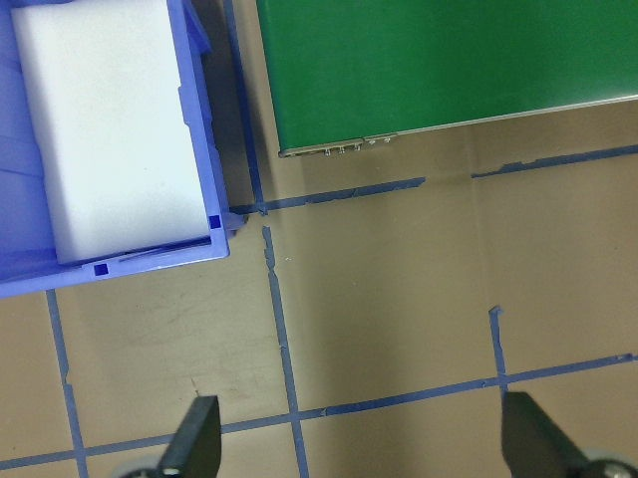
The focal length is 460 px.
Q1. How far back from the lens is the spot at pixel (345, 110), in cm? Digits only.
A1. 42.9

Q2. Are the camera and the spot at pixel (176, 122) separated by more than 70 centimeters?
A2. no

Q3. When you look at this photo, can you tell me which of the two, the spot at pixel (600, 131) or the spot at pixel (187, 432), is positioned farther away from the camera that took it?
A3. spot at pixel (600, 131)

Q4. The spot at pixel (161, 189) to the spot at pixel (14, 344), how far, in cm? Digits only.
A4. 23.8

Q5. The spot at pixel (161, 189) is how far from the camera, in cm? Digits only.
A5. 46.9

Q6. If I drew a straight line from the spot at pixel (26, 111) to the spot at pixel (600, 131), how long would it be, in cm? Digits only.
A6. 60.3

Q7. Please tell me the depth of the spot at pixel (26, 111) as seen from the camera. (in cm) Digits only.
A7. 45.4

